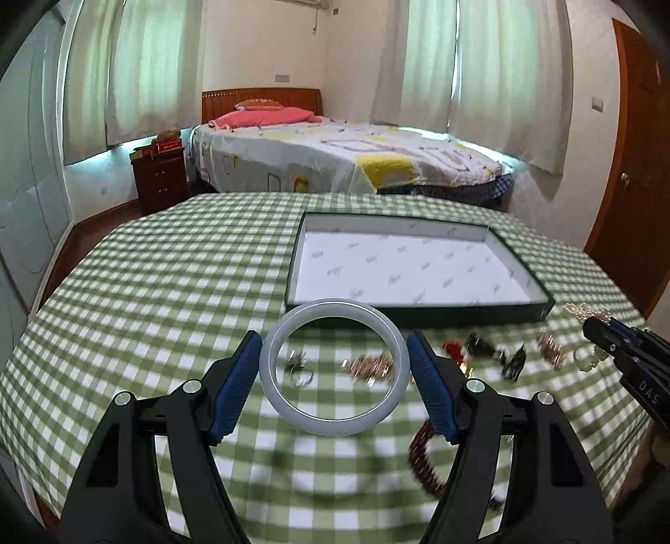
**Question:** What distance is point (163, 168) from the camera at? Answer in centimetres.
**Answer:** 158.4

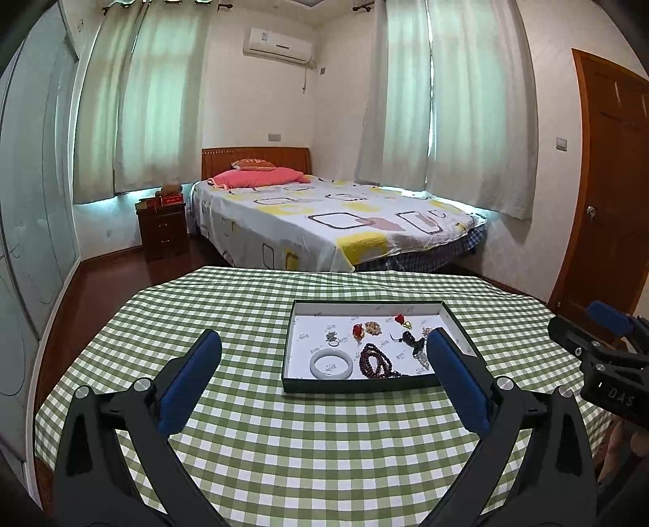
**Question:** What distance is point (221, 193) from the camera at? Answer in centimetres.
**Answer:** 172.0

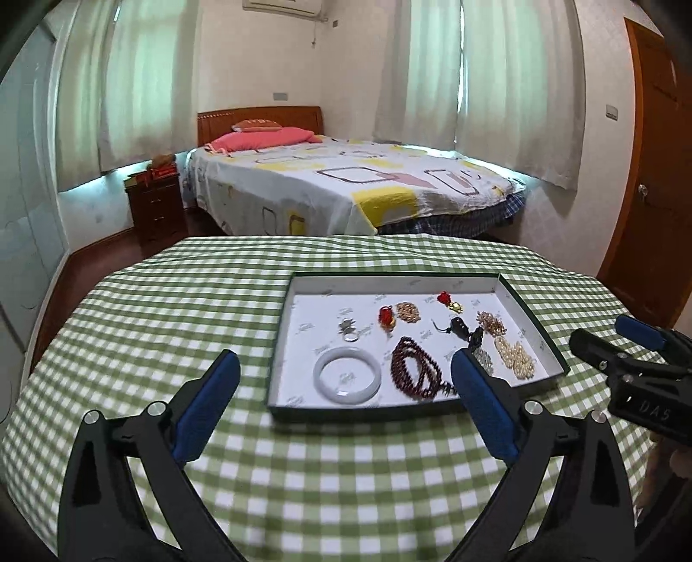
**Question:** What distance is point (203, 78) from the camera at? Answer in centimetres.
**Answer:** 160.4

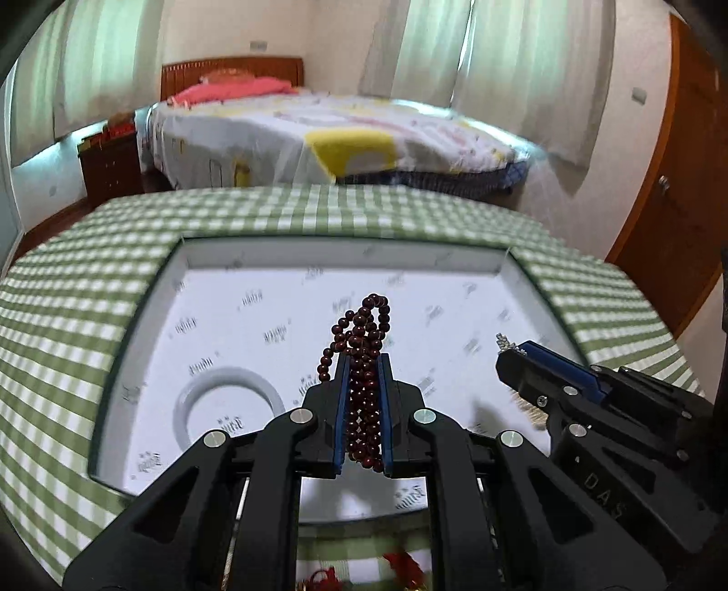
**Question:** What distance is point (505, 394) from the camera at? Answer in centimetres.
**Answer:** 17.7

